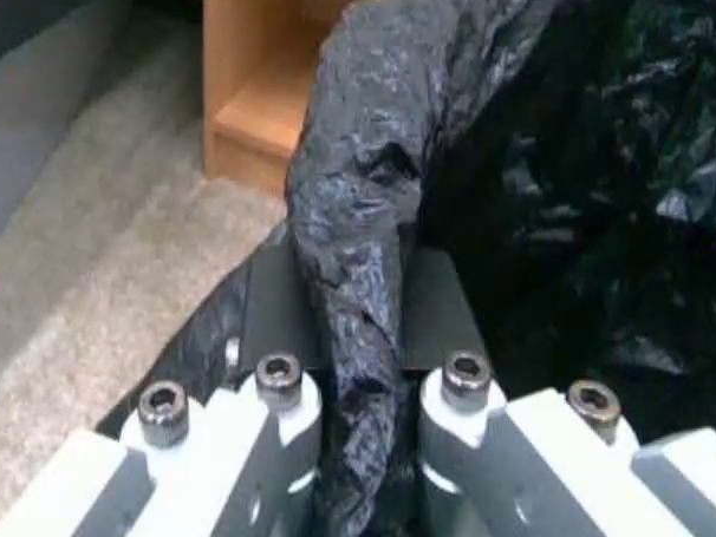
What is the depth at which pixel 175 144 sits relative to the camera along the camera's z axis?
0.770 metres

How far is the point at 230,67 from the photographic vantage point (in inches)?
27.79

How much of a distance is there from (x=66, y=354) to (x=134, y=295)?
0.086 meters

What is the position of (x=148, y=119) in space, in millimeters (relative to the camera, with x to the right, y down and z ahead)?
(-302, -161, 793)

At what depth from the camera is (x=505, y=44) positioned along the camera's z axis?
160 mm

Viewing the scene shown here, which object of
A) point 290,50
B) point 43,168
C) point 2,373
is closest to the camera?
point 2,373

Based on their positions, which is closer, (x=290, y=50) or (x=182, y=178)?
(x=182, y=178)

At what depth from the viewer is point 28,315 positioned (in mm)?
550

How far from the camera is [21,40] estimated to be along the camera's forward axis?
49.1cm

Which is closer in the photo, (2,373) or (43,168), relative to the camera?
(2,373)

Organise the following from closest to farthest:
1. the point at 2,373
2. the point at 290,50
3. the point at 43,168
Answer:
the point at 2,373, the point at 43,168, the point at 290,50

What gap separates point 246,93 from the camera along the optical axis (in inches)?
29.18

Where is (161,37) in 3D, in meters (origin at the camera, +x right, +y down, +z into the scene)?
(-0.339, -0.299, 0.944)

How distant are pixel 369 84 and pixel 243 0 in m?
0.623

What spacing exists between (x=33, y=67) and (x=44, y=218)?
0.131 m

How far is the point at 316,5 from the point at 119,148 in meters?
0.352

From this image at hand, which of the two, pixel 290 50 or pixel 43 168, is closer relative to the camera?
pixel 43 168

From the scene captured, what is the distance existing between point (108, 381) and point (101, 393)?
0.011 meters

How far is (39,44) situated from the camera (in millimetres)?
616

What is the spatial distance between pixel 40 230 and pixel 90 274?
0.084m

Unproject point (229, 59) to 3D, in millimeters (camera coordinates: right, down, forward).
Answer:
(-160, -195, 695)

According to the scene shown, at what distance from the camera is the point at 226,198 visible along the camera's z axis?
718 millimetres

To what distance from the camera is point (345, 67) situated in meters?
0.127
